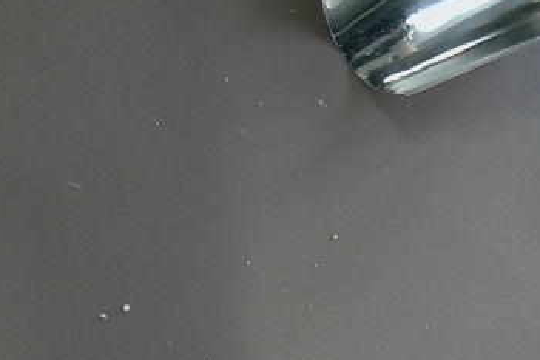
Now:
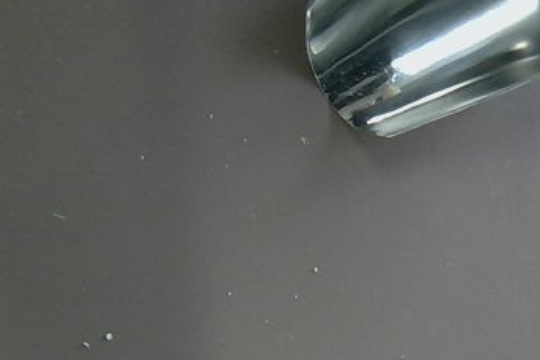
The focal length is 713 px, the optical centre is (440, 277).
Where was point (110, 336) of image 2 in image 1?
[127, 307]
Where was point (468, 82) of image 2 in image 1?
[488, 37]
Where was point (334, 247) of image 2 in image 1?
[353, 214]
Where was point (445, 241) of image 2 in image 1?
[468, 206]
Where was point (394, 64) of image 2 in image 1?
[411, 20]
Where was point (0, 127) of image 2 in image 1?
[13, 95]
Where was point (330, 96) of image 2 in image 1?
[347, 55]
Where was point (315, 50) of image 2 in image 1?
[330, 5]
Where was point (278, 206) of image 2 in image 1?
[295, 171]
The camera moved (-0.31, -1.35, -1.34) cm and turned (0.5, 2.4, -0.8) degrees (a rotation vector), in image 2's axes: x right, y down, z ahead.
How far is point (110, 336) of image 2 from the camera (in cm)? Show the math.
Match in image 1: (127, 307)
Lens distortion: small
Corrected for the turn = (127, 307) rotated by (-0.5, -2.4, 0.8) degrees = (90, 309)
Disparity in y = 309 - 336 = -27 px
Pixels from centre = 309 - 277 = 32 px
Depth = (focal length · move down - pixels from centre · move ahead) / disparity = (713 · (-1.35) - 32 · (-1.34)) / (-27) = (-962.55 - (-42.88)) / (-27) = -919.67 / (-27) = 34.1 cm
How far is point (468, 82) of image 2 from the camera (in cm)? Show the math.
Match in image 1: (488, 37)
Lens distortion: small
Corrected for the turn = (488, 37) rotated by (-0.5, -2.4, 0.8) degrees = (461, 45)
Disparity in y = 45 - 82 = -37 px
Pixels from centre = 45 - 277 = -232 px
Depth = (focal length · move down - pixels from centre · move ahead) / disparity = (713 · (-1.35) - (-232) · (-1.34)) / (-37) = (-962.55 - 310.88) / (-37) = -1273.43 / (-37) = 34.4 cm
